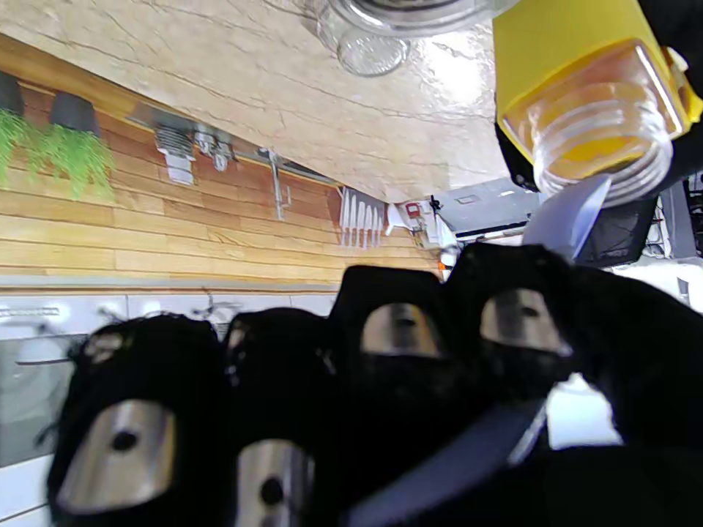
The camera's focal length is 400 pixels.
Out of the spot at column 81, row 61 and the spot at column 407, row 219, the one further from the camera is the spot at column 407, row 219.
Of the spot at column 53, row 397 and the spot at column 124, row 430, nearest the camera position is the spot at column 124, row 430.
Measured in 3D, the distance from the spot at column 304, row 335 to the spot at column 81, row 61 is 18 inches.
